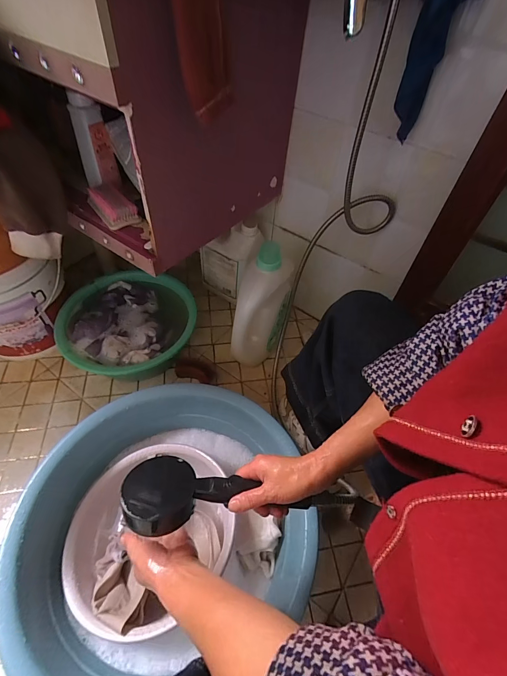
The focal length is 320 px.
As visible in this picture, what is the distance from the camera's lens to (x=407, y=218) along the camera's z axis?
73.3cm

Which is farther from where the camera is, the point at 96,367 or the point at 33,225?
the point at 96,367

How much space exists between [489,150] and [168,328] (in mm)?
790

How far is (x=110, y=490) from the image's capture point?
2.168 feet

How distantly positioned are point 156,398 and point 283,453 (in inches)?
11.16

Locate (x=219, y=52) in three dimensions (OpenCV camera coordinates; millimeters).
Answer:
(-48, -411, 459)

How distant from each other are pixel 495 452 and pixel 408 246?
0.686m

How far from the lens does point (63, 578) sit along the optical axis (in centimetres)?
55.0

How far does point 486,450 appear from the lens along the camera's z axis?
0.212 metres

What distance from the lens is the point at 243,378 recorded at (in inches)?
36.70

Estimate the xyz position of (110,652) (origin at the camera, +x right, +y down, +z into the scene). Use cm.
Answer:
(-22.4, 49.5, 51.6)

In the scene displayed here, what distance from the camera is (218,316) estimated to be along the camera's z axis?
108.5 cm

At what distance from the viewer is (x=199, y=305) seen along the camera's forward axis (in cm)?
111.3

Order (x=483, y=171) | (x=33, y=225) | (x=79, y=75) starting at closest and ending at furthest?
(x=79, y=75), (x=483, y=171), (x=33, y=225)

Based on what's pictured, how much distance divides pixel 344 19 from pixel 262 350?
2.249ft

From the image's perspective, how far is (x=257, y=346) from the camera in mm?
892

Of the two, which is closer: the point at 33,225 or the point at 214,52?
the point at 214,52

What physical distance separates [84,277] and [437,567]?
1.279 metres

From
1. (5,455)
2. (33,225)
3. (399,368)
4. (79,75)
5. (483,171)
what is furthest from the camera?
(5,455)

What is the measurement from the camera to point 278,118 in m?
0.710

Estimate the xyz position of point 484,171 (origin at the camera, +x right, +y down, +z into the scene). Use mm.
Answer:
(387, -279, 524)

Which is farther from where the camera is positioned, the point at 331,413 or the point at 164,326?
the point at 164,326

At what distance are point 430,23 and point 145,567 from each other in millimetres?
830
